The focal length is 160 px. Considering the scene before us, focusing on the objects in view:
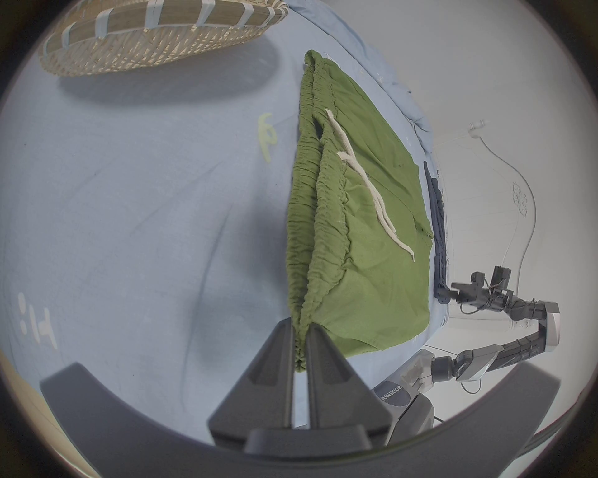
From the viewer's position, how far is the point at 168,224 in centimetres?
8.1

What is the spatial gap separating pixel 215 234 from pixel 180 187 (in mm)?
39

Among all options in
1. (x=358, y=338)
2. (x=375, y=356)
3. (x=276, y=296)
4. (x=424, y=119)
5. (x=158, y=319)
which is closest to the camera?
(x=158, y=319)

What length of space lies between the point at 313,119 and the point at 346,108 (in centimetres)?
6.1

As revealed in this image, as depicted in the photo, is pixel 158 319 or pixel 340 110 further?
pixel 340 110

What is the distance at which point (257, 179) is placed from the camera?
119 mm

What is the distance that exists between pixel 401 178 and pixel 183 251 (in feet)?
1.11

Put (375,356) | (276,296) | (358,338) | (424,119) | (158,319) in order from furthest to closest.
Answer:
(424,119) → (375,356) → (358,338) → (276,296) → (158,319)

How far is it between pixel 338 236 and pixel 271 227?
0.05m

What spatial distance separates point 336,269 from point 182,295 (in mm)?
97

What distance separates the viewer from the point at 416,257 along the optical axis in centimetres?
29.4

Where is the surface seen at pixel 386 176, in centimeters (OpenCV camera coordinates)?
(13.3, -9.4, 21.8)

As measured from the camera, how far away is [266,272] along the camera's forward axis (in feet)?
0.38

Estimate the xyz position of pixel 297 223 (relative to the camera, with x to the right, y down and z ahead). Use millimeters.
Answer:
(-1, -11, 117)

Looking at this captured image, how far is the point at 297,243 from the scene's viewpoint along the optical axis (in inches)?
4.45

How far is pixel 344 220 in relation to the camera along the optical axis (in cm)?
11.3

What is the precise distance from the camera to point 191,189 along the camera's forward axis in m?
0.09

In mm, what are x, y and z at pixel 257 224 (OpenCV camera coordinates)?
(-30, -10, 116)

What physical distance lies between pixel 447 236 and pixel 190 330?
3.949 feet

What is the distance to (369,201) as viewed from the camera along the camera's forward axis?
143 millimetres

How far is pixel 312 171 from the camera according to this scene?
0.13 meters

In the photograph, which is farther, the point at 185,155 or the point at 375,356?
the point at 375,356

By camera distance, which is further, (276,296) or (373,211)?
(373,211)
